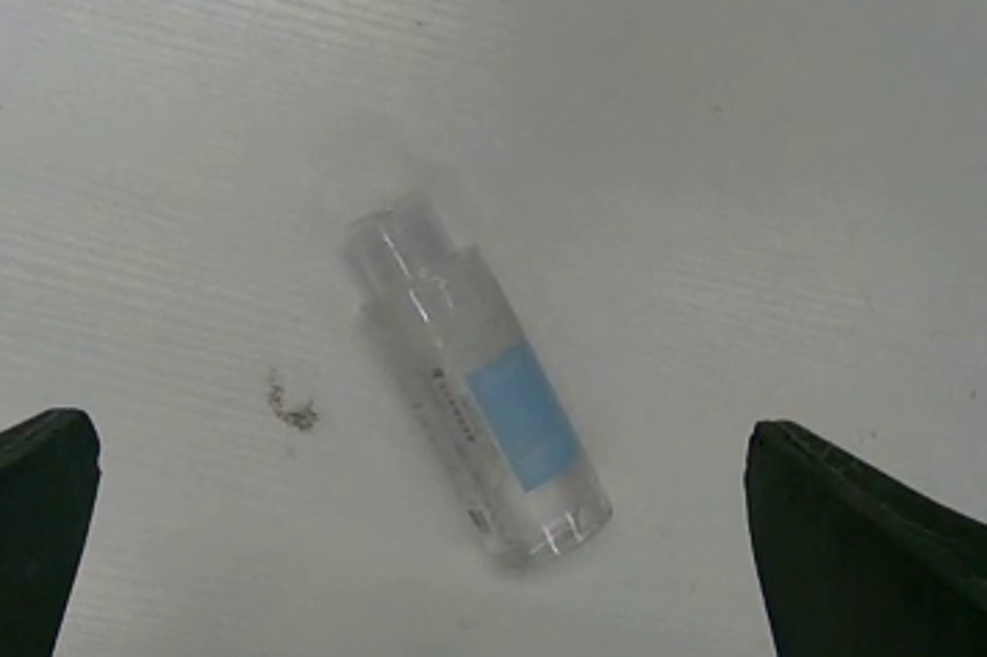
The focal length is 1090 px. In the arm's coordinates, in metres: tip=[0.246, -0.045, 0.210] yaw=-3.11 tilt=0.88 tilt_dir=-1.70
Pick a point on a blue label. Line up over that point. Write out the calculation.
Blue label: pixel (517, 400)
Going straight down, the gripper lands at: (324, 356)
Gap right in the image ≈ 0.054 m
Gap up in the image ≈ -0.011 m
Image right, in the arm's axes = (cos(yaw), sin(yaw)) = (cos(-3.11), sin(-3.11)) = (-1.000, -0.032)
Image up, in the arm's axes = (-sin(yaw), cos(yaw)) = (0.032, -1.000)
Move = gap right × image right + gap up × image up = 0.054 × (-1.000, -0.032) + (-0.011) × (0.032, -1.000) = (-0.054, 0.009) m
Target = tip + move = (0.246, -0.045) + (-0.054, 0.009) = (0.192, -0.036) m
Length of the move = √((-0.054)² + 0.009²) = 0.055 m
Lined up before the move (within 0.02 m)? 0.055 ≥ 0.02, so no
